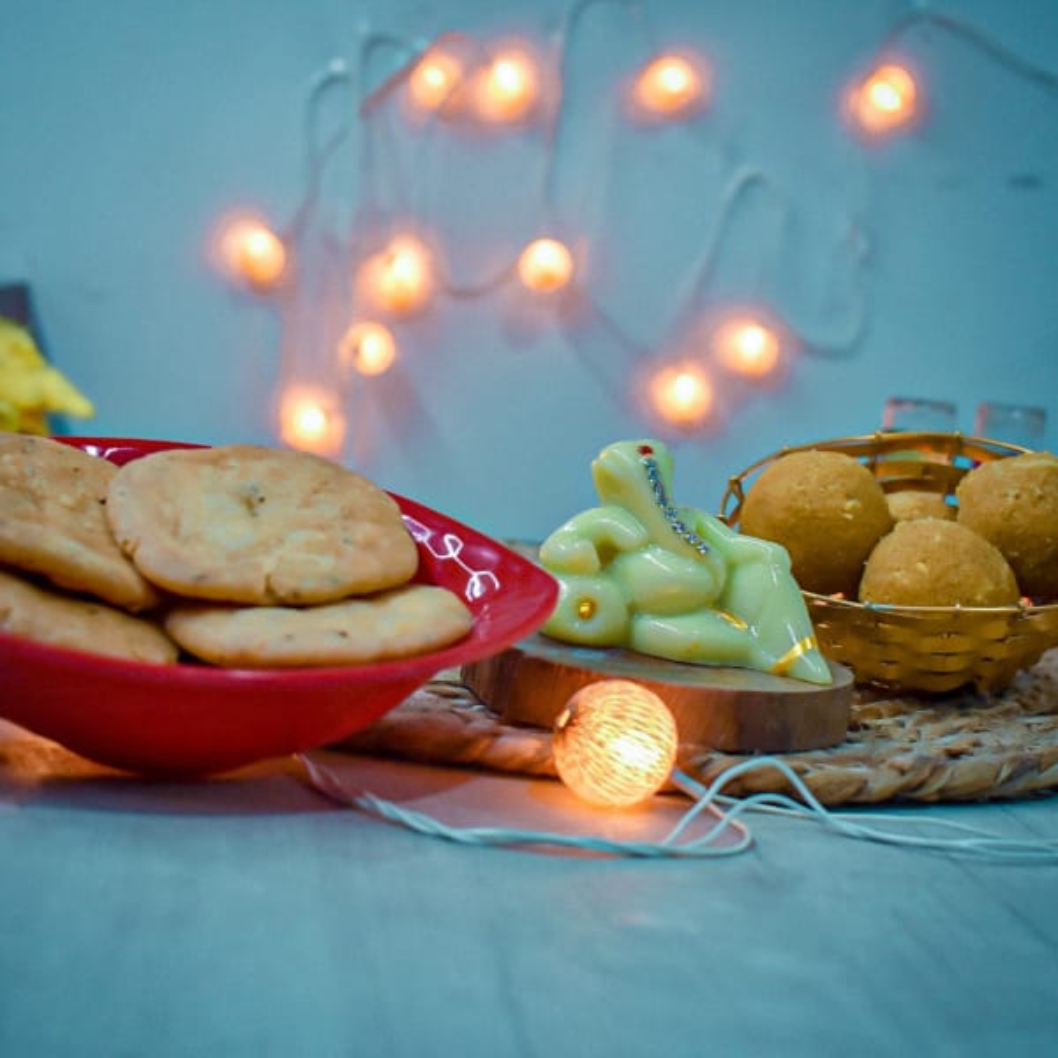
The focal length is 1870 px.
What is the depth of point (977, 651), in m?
0.613
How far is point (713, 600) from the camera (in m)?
0.581
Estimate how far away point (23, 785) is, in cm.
47.5
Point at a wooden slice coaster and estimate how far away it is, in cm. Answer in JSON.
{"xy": [679, 688], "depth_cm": 53.9}
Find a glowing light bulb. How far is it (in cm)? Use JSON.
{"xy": [614, 743], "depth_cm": 49.9}
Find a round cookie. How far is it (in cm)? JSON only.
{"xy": [258, 526], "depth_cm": 48.9}
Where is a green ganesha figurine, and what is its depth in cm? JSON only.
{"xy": [674, 579], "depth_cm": 56.7}
